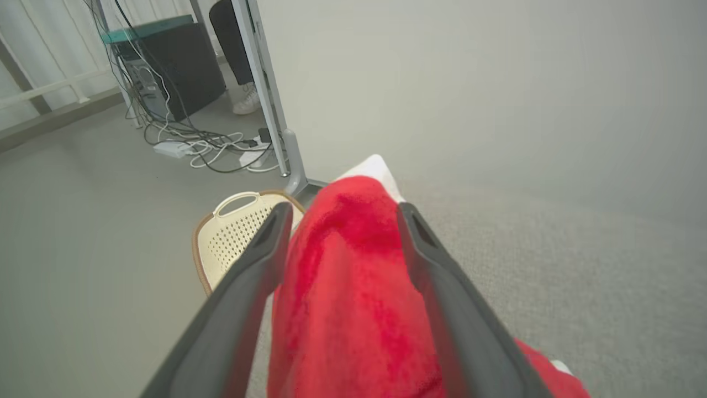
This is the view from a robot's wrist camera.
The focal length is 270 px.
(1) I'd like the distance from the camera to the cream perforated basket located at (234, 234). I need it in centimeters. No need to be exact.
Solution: 69 cm
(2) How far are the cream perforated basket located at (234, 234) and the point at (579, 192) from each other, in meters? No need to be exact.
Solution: 0.76 m
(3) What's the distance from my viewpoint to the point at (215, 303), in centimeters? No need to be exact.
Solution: 6 cm
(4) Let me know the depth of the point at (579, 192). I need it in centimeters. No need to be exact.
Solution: 49 cm
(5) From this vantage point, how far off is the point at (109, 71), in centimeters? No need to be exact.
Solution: 191 cm
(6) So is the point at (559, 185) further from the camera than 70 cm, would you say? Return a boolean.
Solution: false
